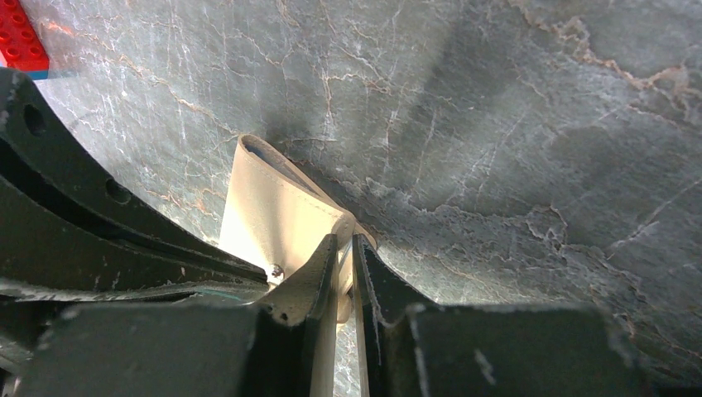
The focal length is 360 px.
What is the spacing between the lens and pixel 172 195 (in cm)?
27.1

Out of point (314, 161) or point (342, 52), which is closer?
point (342, 52)

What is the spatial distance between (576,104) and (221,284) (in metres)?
0.132

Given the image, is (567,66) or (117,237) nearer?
(567,66)

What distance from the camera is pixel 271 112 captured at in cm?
16.5

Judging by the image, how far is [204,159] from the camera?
22.0 cm

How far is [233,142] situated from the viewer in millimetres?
193

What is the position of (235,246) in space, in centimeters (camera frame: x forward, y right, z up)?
(19.5, -6.2, -2.6)

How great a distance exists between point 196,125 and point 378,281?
0.550 ft

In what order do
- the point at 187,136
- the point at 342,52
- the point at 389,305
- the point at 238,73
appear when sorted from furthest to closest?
1. the point at 187,136
2. the point at 238,73
3. the point at 342,52
4. the point at 389,305

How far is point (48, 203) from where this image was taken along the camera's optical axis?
91 millimetres

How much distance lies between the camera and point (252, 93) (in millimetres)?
169

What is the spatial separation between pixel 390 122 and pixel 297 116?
0.047 m

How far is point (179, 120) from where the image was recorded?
0.222m

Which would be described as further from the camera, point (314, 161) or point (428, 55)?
point (314, 161)

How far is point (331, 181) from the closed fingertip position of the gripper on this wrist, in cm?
2.7

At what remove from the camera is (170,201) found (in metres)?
0.278

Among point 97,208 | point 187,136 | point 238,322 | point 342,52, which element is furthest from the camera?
point 187,136

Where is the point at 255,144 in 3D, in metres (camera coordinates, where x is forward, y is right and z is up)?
(0.169, -0.045, 0.026)

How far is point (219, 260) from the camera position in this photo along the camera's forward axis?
14.4 centimetres

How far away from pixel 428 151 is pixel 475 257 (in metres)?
0.040

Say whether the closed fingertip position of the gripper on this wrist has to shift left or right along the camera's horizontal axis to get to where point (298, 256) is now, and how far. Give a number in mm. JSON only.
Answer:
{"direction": "left", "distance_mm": 22}

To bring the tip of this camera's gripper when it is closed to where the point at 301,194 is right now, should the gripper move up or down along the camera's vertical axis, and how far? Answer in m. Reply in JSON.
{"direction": "up", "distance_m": 0.019}

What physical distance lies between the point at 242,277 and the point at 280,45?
99mm

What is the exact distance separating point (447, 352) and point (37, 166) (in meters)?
0.100

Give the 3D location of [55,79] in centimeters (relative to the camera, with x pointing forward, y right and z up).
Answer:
(35.7, -29.7, 12.1)

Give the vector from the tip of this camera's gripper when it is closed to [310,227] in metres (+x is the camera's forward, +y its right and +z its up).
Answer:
(0.003, -0.016, 0.006)
